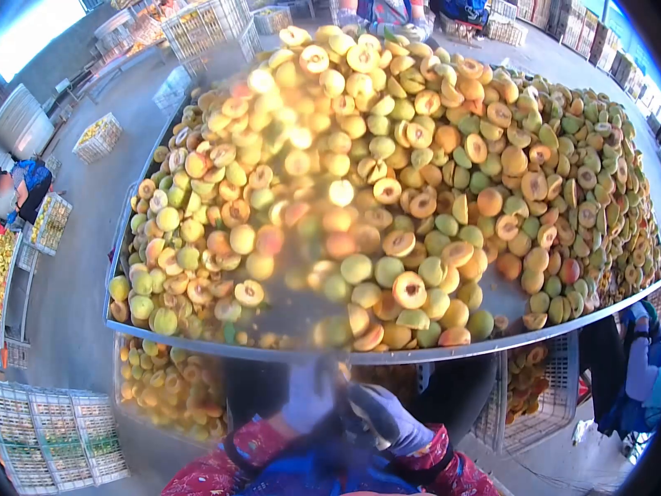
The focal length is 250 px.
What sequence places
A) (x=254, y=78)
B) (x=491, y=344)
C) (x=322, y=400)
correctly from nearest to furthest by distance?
(x=322, y=400)
(x=491, y=344)
(x=254, y=78)

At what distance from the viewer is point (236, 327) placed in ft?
1.671

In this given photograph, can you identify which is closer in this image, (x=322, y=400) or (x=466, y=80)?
(x=322, y=400)

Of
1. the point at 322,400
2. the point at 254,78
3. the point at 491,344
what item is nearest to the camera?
the point at 322,400

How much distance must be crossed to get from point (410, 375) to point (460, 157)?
1.843 ft

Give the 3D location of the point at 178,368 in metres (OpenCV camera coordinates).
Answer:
(-0.429, 0.349, 0.571)

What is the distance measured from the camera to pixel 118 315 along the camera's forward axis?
0.505 m

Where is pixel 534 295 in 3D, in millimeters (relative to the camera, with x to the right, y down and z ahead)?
(492, 112, 452)

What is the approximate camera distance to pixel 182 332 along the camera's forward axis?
49.2 centimetres

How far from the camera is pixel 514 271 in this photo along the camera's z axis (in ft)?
1.523

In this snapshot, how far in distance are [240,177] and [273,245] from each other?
18.1 cm

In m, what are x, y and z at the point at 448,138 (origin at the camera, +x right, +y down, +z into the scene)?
(0.277, -0.250, 0.503)

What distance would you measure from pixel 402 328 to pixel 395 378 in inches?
9.83

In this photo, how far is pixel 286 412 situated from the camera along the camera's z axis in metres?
0.317

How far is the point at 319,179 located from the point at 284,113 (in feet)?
0.560

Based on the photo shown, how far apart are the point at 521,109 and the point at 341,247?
1.832ft

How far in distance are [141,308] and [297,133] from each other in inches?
21.39

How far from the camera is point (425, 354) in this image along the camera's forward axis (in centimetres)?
39.8

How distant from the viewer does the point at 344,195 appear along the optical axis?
0.535 meters

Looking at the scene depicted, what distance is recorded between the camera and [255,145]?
1.723 feet

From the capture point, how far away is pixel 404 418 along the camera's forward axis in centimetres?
26.9

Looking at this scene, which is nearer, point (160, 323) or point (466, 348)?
point (466, 348)

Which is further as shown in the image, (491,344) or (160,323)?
(160,323)
